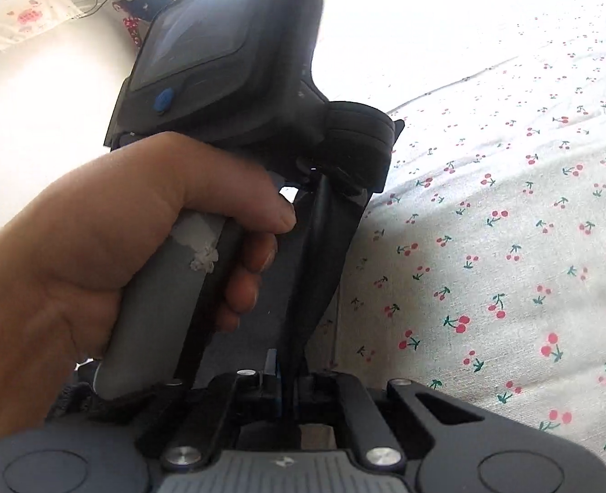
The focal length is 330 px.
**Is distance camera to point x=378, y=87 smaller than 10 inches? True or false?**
false

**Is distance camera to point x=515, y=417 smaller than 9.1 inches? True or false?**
true

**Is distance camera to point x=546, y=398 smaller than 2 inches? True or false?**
false

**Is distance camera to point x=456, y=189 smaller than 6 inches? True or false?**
false

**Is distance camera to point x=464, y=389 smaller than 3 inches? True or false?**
false

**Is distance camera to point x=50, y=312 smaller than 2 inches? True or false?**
false

